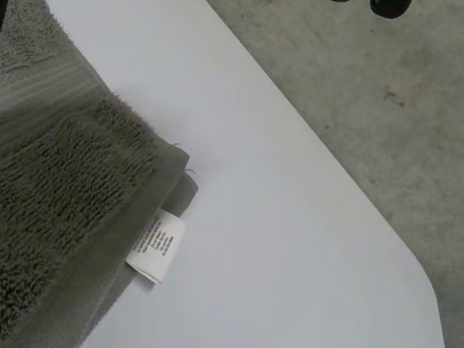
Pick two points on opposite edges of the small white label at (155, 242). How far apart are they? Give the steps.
True size: about 2.2 cm
Edges: (142, 234), (174, 255)
Size in the image = sqrt((174 - 142)^2 + (255 - 234)^2) = 38 px
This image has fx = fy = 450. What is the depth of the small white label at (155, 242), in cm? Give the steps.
Depth = focal length * true size / size in the image = 450 * 2.2 / 38 = 26.1 cm
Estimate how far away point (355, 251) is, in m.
0.459
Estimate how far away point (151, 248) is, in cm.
23.8
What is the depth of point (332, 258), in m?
0.405
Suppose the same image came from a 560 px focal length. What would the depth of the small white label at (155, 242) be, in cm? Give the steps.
Depth = focal length * true size / size in the image = 560 * 2.2 / 38 = 32.4 cm
